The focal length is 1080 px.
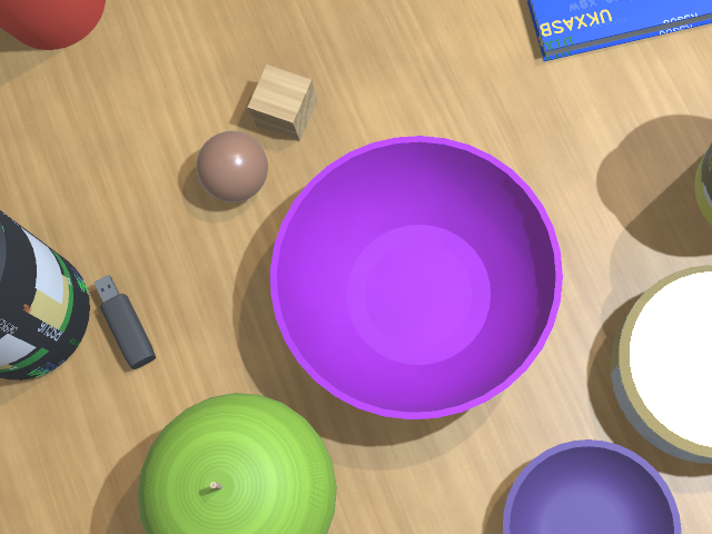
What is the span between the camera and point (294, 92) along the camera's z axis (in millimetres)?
524

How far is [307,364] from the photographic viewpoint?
18.46 inches

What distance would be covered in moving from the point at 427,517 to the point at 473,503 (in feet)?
0.07

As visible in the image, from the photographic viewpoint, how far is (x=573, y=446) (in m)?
0.47

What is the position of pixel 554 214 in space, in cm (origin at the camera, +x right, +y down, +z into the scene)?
(9.6, -2.6, 52.2)

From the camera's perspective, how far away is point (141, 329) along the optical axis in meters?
0.52

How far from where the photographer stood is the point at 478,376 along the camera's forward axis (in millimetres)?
484

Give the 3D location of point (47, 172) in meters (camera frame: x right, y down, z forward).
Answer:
(-0.156, -0.047, 0.551)

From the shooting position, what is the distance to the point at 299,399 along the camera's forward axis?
0.51 m

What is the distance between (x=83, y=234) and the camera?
1.775ft

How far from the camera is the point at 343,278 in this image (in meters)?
0.52

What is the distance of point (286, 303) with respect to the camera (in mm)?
484

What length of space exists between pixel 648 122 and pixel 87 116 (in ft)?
0.93

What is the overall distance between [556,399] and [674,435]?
0.199ft

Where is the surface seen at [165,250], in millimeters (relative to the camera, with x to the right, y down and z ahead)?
(-94, -8, 535)
